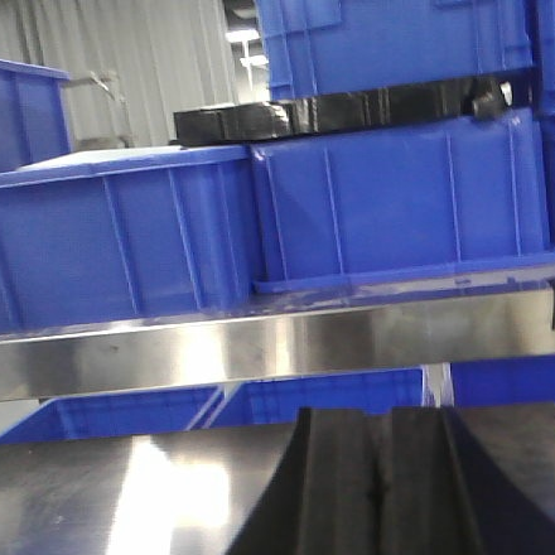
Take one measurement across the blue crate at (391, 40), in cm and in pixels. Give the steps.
Physical size ≈ 29.1 cm
Edges: (266, 50), (526, 31)
Apparent size = √((526 − 266)² + (50 − 31)²) = 261 px
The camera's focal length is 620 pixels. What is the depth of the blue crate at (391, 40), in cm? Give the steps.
Distance = focal length × physical size ÷ apparent size = 620 × 29.1 ÷ 261 = 69.1 cm
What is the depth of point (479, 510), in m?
0.09
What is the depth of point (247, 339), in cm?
56.2
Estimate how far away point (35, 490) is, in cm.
52.3
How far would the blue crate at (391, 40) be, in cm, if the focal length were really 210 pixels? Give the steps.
Distance = focal length × physical size ÷ apparent size = 210 × 29.1 ÷ 261 = 23.4 cm
